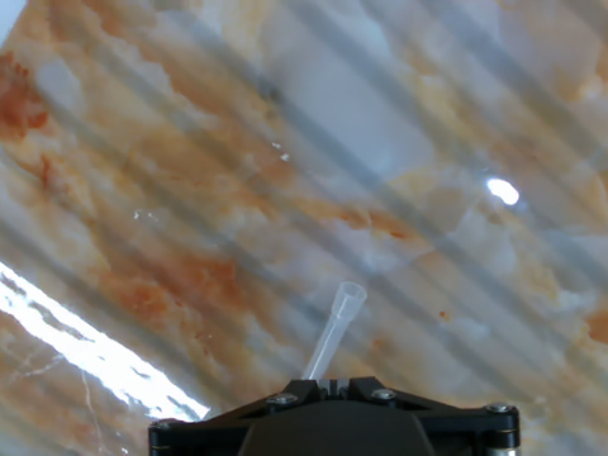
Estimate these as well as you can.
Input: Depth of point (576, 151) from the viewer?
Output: 261 mm.
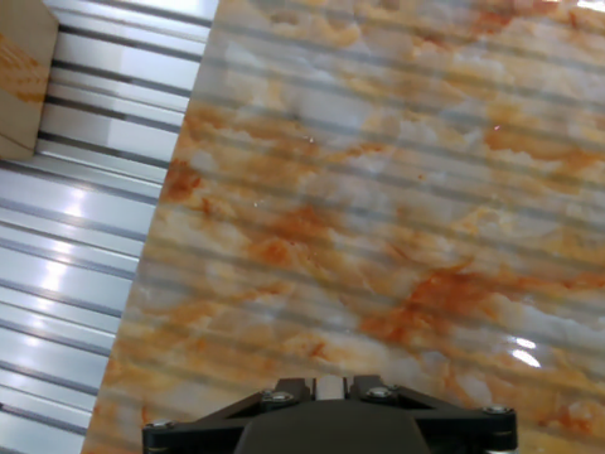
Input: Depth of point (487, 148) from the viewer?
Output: 578 mm.
